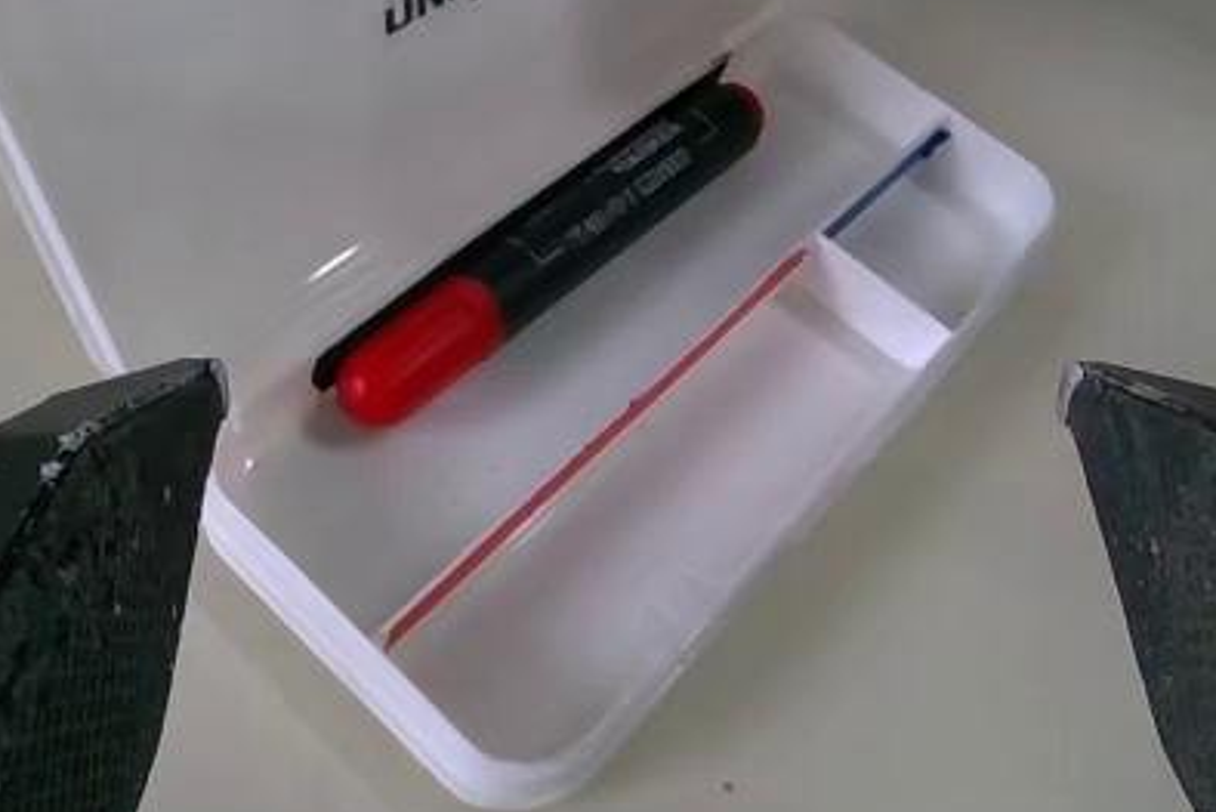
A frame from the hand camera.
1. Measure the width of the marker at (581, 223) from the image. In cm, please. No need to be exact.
That'd be about 2 cm.
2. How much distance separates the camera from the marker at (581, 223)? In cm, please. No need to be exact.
The marker at (581, 223) sits about 25 cm away.
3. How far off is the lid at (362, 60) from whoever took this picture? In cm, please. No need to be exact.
22 cm or so.
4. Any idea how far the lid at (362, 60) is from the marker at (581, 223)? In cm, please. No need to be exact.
It comes to 6 cm.
